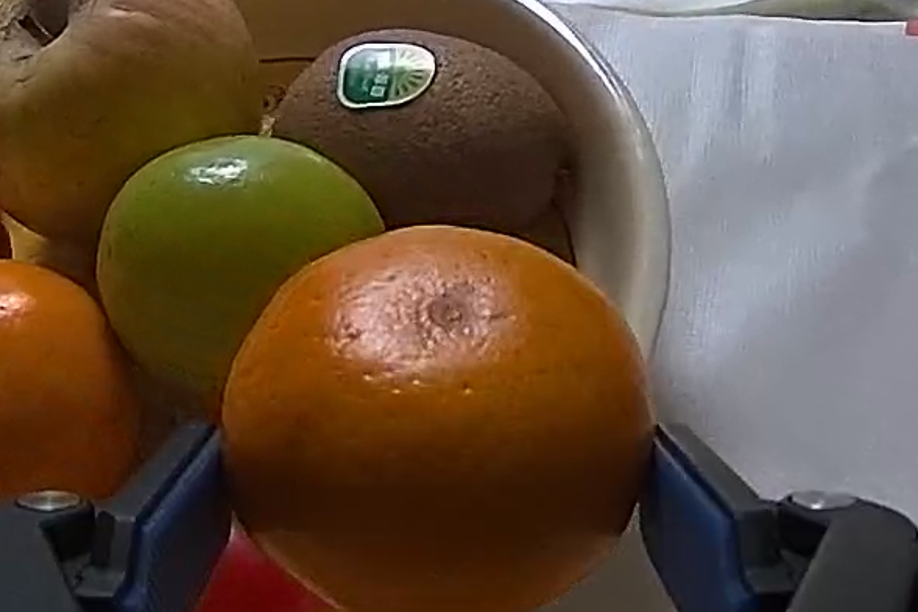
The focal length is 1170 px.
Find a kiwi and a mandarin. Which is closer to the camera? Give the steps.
Kiwi: at (440, 123), depth ≈ 24.1 cm
Mandarin: at (440, 405), depth ≈ 12.2 cm
Compare the depths: 12.2 < 24.1
Closer: mandarin
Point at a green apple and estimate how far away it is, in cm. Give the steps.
Pixel: (206, 229)
Opposite edges: (123, 344), (308, 148)
Span in pixels = √((308 - 123)² + (344 - 148)²) = 270 px
True span ≈ 5.2 cm
Distance = focal length · true span / span in pixels = 1170 · 5.2 / 270 = 22.5 cm
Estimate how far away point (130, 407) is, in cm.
21.7
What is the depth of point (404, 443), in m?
0.121
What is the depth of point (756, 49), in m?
0.296
